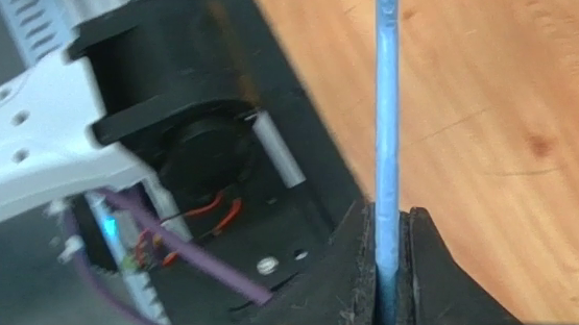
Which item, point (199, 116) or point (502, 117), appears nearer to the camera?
point (199, 116)

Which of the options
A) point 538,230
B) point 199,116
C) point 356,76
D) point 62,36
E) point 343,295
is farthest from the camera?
point 62,36

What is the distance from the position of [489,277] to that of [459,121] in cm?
10.6

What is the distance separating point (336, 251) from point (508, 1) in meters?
0.397

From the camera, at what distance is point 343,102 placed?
461 millimetres

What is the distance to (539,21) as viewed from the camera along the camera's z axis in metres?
0.450

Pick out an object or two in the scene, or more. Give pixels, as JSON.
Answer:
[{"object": "blue wire", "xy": [387, 8]}]

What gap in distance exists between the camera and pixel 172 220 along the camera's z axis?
444 mm

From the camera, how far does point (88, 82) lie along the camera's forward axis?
33.3 cm

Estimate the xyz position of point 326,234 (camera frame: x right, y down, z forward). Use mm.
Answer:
(25, 46, 431)

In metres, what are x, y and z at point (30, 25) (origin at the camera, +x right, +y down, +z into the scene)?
(-0.187, -0.101, 0.524)

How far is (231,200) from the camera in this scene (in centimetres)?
44.0

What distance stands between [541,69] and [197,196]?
243 mm

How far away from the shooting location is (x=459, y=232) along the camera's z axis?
0.419 meters

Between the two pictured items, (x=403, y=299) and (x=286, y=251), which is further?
(x=286, y=251)

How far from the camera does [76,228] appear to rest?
1.519 feet

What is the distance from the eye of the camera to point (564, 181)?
0.415 meters

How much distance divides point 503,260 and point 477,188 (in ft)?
0.163
